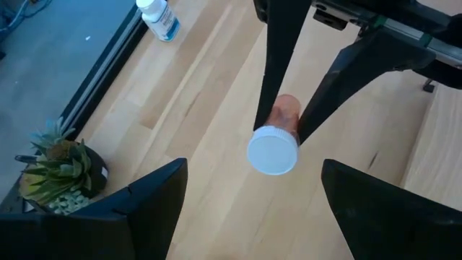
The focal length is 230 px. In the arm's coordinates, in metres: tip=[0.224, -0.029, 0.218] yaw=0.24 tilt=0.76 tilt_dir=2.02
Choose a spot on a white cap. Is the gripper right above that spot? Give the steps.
White cap: pixel (273, 145)
Spot straight below the gripper: (274, 209)
Offset right in the picture ≈ 0.009 m
Offset up in the picture ≈ 0.015 m
Picture right, in the arm's axes = (cos(yaw), sin(yaw)) = (cos(0.24), sin(0.24)) = (0.971, 0.238)
Picture up, in the arm's axes = (-sin(yaw), cos(yaw)) = (-0.238, 0.971)
Move = offset right × picture right + offset up × picture up = 0.009 × (0.971, 0.238) + 0.015 × (-0.238, 0.971) = (0.005, 0.017) m
Goal = tip + move = (0.224, -0.029) + (0.005, 0.017) = (0.229, -0.012) m
Length of the move = √(0.005² + 0.017²) = 0.018 m
Lined up (within 0.02 m)? 0.018 < 0.02, so yes
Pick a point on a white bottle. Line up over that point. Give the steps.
White bottle: pixel (161, 20)
Spot straight below the gripper: (274, 209)
Offset right in the picture ≈ -0.181 m
Offset up in the picture ≈ 0.328 m
Picture right, in the arm's axes = (cos(yaw), sin(yaw)) = (cos(0.24), sin(0.24)) = (0.971, 0.238)
Picture up, in the arm's axes = (-sin(yaw), cos(yaw)) = (-0.238, 0.971)
Move = offset right × picture right + offset up × picture up = -0.181 × (0.971, 0.238) + 0.328 × (-0.238, 0.971) = (-0.254, 0.275) m
Goal = tip + move = (0.224, -0.029) + (-0.254, 0.275) = (-0.030, 0.246) m
Length of the move = √((-0.254)² + 0.275²) = 0.374 m
Lined up before the move (within 0.02 m)? 0.374 ≥ 0.02, so no
